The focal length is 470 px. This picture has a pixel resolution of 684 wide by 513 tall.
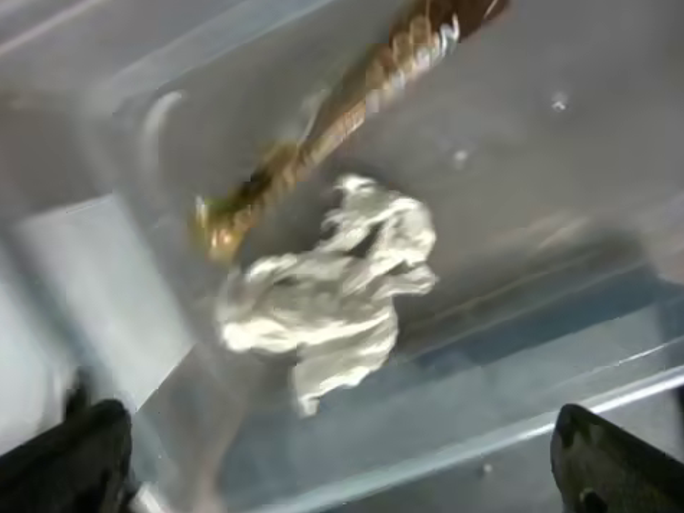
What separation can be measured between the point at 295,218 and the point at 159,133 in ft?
0.26

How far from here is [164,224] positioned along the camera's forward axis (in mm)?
236

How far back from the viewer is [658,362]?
9.92 inches

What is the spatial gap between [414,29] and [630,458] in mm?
182

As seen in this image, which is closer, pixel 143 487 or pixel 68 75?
pixel 143 487

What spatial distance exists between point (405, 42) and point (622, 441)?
0.581 ft

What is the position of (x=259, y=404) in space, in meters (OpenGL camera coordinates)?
(-0.045, -0.081, -0.257)

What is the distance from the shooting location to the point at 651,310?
0.25 m

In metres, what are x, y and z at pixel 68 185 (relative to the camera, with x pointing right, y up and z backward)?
(-0.134, 0.035, -0.227)

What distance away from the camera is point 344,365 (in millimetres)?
218

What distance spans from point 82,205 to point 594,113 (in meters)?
0.24

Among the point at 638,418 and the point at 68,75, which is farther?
the point at 638,418

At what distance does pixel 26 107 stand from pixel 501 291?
253 mm

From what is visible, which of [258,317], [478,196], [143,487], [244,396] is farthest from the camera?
[244,396]

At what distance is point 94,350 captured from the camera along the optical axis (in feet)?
0.55

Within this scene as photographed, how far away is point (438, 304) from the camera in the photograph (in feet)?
0.82

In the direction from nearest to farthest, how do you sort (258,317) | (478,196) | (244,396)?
(258,317) < (478,196) < (244,396)

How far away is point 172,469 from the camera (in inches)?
7.07

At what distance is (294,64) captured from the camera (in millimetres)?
218

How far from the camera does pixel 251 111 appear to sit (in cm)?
22.3

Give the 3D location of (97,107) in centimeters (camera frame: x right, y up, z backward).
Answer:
(-11.8, 7.2, -22.2)

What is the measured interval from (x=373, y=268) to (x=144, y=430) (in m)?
0.12
